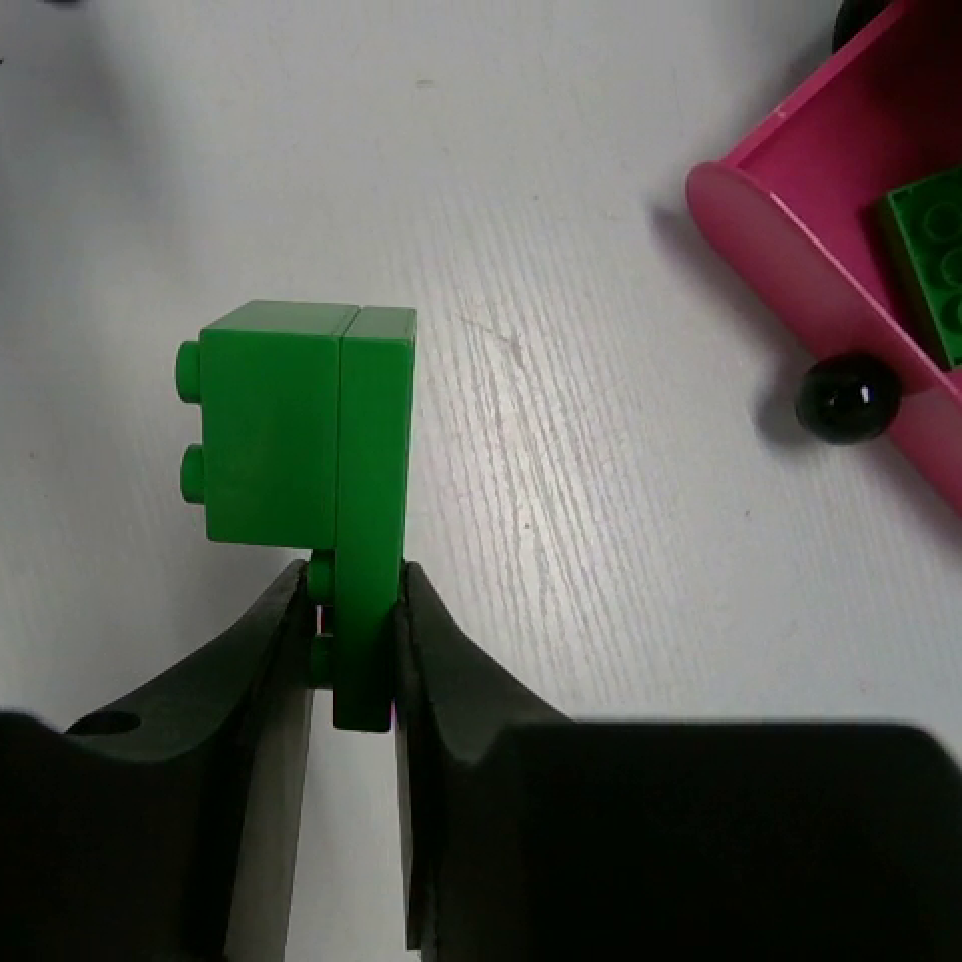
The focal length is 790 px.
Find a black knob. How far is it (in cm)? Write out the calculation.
Pixel: (850, 391)
Opposite edges: (848, 355), (848, 443)
Apparent size = 443 - 355 = 88 px
Actual size ≈ 2.8 cm
Depth = focal length * actual size / apparent size = 790 * 2.8 / 88 = 25.1 cm
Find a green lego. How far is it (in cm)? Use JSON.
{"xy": [952, 251], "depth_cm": 25.9}
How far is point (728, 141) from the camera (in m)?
0.284
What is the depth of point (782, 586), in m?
0.276
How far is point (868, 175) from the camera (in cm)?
27.4
